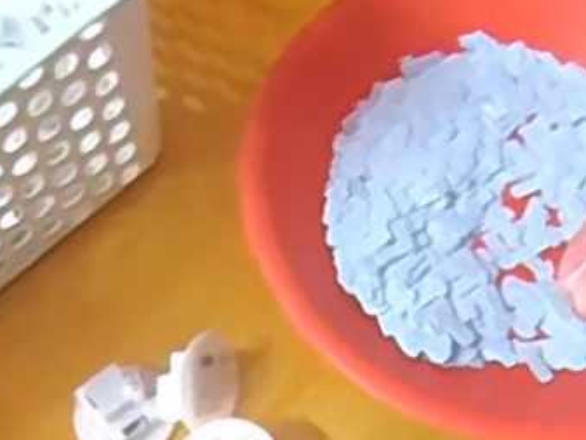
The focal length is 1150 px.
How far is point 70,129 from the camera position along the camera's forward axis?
1.185 feet

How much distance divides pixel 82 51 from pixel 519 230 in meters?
0.170

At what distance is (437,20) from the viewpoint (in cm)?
44.3

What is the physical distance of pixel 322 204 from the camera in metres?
0.412

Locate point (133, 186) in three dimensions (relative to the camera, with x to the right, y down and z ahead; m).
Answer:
(-0.057, -0.012, 0.417)

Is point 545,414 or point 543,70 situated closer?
point 545,414

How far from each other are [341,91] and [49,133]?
122 mm

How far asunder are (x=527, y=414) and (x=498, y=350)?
1.03 inches

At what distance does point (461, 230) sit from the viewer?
16.08 inches

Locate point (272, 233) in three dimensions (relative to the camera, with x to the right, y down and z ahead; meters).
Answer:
(-0.007, 0.005, 0.388)

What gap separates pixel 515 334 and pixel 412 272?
0.042 m

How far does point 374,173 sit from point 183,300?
0.271 ft

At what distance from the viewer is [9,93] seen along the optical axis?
323 millimetres

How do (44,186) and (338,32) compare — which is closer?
(44,186)

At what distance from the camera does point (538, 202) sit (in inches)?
16.40

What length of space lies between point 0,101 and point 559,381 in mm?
200

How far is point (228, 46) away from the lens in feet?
1.477

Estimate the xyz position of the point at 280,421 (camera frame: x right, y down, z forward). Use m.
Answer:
(-0.004, 0.067, 0.381)

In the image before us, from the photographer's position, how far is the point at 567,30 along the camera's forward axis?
17.36 inches

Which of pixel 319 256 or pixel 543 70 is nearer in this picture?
pixel 319 256

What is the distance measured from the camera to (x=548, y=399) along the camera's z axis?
14.84 inches
